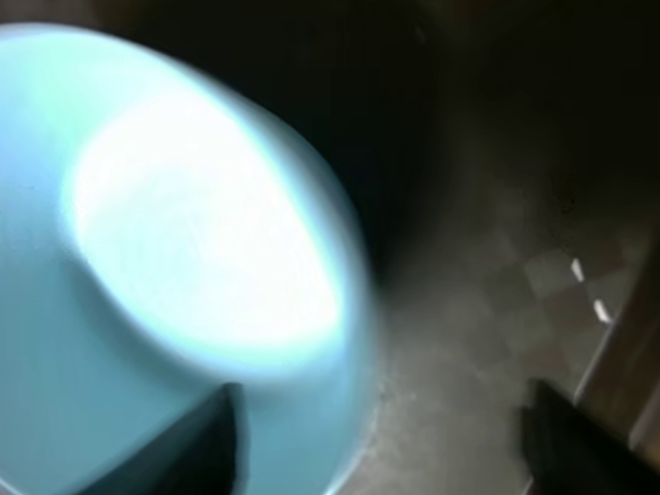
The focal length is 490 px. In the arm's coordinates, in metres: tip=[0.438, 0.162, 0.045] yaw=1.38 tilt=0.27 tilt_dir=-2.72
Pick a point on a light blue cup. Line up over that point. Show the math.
Light blue cup: at (43, 390)
Where the gripper would land: (402, 325)
Offset right in the picture ≈ -0.090 m
Offset up in the picture ≈ -0.011 m
Picture right, in the arm's axes = (cos(yaw), sin(yaw)) = (cos(1.38), sin(1.38)) = (0.190, 0.982)
Picture up, in the arm's axes = (-sin(yaw), cos(yaw)) = (-0.982, 0.190)
Move = offset right * picture right + offset up * picture up = -0.090 * (0.190, 0.982) + (-0.011) * (-0.982, 0.190) = (-0.006, -0.090) m
Goal = tip + move = (0.438, 0.162) + (-0.006, -0.090) = (0.432, 0.072) m
Distance to move = sqrt((-0.006)^2 + (-0.090)^2) = 0.090 m
Lined up to begin with (within 0.02 m)? 0.090 >= 0.02, so no
